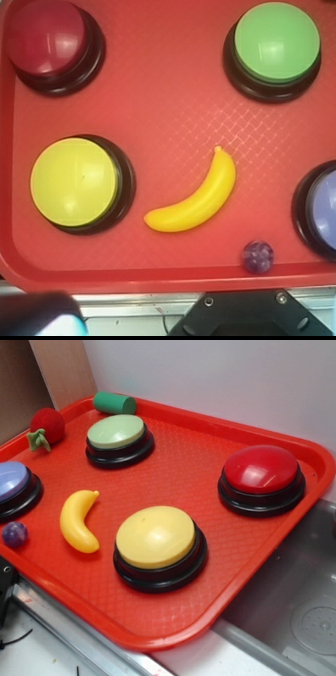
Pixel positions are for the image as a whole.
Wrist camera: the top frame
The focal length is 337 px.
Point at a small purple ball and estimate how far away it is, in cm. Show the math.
Position in the image: (258, 255)
Edges: (257, 240), (257, 274)
Span in pixels = 274 - 240 = 34 px
Physical span ≈ 2.8 cm
Depth = focal length · physical span / span in pixels = 337 · 2.8 / 34 = 27.8 cm
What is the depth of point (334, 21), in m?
0.308
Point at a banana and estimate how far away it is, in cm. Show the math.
Position in the image: (194, 199)
Edges: (162, 231), (233, 163)
Span in pixels = √((233 - 162)² + (231 - 163)²) = 98 px
Physical span ≈ 8.3 cm
Depth = focal length · physical span / span in pixels = 337 · 8.3 / 98 = 28.5 cm
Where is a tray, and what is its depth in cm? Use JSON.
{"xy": [172, 115], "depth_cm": 30.0}
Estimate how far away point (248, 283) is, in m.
0.275
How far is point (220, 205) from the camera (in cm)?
28.0
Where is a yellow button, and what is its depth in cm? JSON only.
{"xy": [74, 183], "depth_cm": 25.8}
